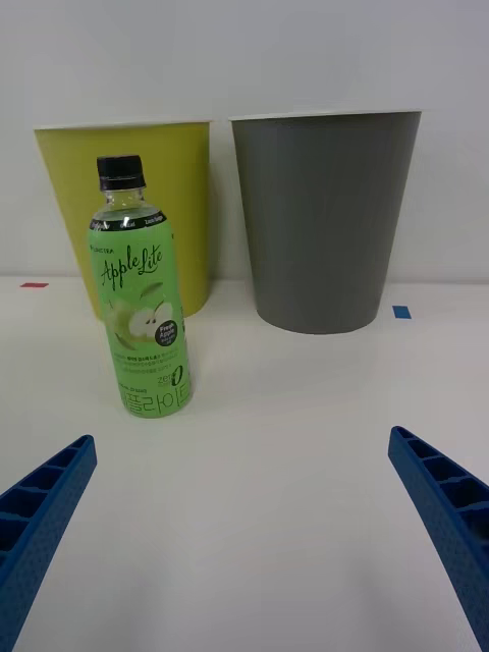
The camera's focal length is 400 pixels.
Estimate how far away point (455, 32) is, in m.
0.443
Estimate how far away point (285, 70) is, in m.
0.483
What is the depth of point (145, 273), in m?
0.281
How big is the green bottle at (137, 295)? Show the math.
Physical span ≈ 20.4 cm
Edges: (120, 156), (153, 417)
Span in pixels = √((153 − 120)² + (417 − 156)²) = 263 px
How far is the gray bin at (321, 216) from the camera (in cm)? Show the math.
Physical span ≈ 22.5 cm
Edges: (326, 116), (335, 332)
Span in pixels = √((335 − 326)² + (332 − 116)²) = 216 px
Distance = focal length × physical span ÷ span in pixels = 400 × 22.5 ÷ 216 = 41.7 cm
